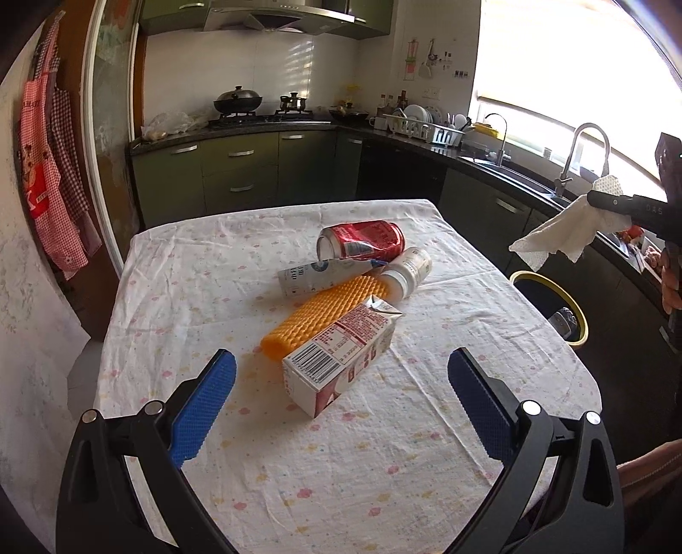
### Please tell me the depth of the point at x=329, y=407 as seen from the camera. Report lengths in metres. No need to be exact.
About 0.21 metres.

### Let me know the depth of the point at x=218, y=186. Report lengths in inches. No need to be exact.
About 52 inches.

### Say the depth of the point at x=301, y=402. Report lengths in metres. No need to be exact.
About 0.19 metres.

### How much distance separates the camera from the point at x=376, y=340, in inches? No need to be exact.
About 8 inches.

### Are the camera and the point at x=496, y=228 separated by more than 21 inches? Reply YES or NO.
YES.

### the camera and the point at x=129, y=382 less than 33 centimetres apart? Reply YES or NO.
YES.

